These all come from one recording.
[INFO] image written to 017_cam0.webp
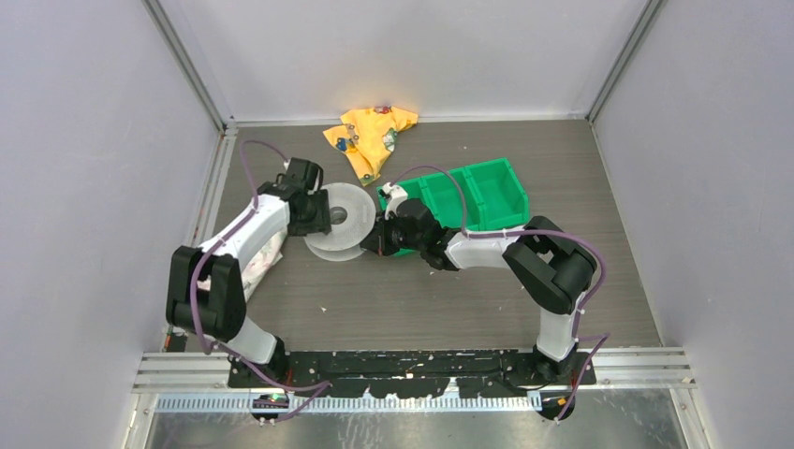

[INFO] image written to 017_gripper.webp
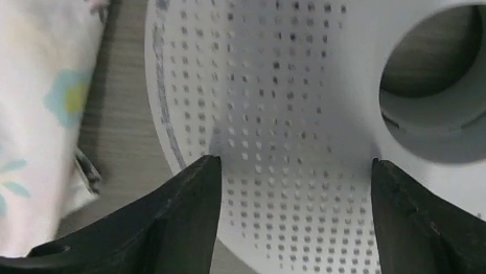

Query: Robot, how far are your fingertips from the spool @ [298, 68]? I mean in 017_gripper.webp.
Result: That's about 0.034 m.
